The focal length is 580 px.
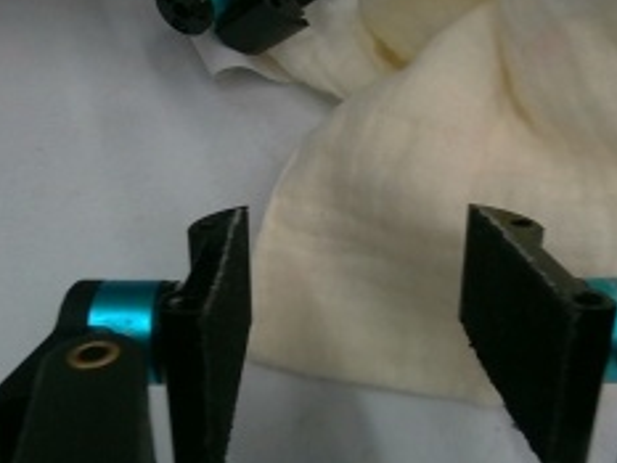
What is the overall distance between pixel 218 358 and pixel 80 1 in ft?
0.577

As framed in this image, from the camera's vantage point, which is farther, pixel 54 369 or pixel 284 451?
pixel 284 451

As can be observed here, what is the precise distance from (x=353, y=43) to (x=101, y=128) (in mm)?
81

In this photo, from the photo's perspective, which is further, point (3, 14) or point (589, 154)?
point (3, 14)

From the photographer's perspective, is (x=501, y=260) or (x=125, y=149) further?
(x=125, y=149)

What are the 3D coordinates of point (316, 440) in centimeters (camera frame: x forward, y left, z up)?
(12.2, -0.2, -4.4)

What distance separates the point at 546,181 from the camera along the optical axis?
0.425ft

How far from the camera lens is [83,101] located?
0.582 feet

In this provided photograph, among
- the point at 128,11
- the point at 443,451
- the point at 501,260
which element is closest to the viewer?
the point at 501,260

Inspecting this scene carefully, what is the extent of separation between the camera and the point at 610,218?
118 millimetres

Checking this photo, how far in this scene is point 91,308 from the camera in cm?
7.8

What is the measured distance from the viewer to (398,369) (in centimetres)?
12.9

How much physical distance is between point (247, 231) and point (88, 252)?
2.50 inches

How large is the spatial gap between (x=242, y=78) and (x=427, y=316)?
9.6 cm

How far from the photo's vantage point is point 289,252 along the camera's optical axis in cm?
14.1

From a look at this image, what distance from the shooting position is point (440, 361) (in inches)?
5.11

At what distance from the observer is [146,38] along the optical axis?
192mm

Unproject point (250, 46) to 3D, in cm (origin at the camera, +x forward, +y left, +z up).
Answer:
(16.6, 1.7, 5.4)

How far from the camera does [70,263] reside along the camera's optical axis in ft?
0.481

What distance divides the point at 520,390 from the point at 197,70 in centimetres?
14.2

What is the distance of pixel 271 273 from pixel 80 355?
75 mm

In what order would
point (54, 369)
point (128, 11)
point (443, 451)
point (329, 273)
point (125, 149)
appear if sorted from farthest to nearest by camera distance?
point (128, 11) > point (125, 149) > point (329, 273) > point (443, 451) > point (54, 369)

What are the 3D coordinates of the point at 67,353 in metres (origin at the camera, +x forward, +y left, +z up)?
(0.068, 0.029, -0.015)
